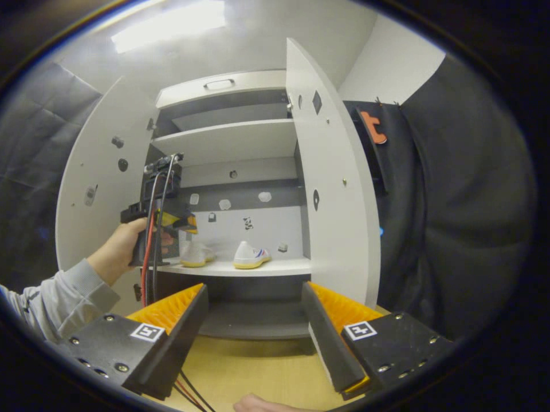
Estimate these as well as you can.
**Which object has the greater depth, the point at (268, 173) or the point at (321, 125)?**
The point at (268, 173)

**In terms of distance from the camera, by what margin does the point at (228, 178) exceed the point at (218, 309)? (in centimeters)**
23.8 cm

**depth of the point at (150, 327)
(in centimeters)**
5.6 cm

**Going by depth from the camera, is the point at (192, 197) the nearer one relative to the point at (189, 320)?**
No

